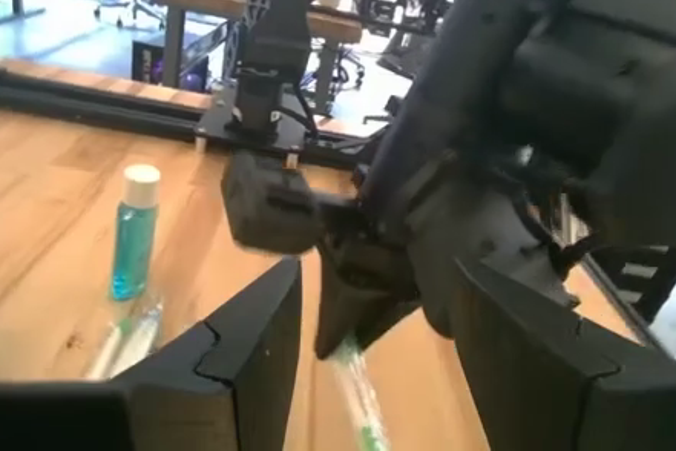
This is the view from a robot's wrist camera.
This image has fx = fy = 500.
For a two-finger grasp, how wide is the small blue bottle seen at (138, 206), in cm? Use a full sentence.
The width of the small blue bottle seen at (138, 206) is 2.2 cm.

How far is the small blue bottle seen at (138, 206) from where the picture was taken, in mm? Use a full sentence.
Seen from the camera, the small blue bottle seen at (138, 206) lies at a depth of 310 mm.

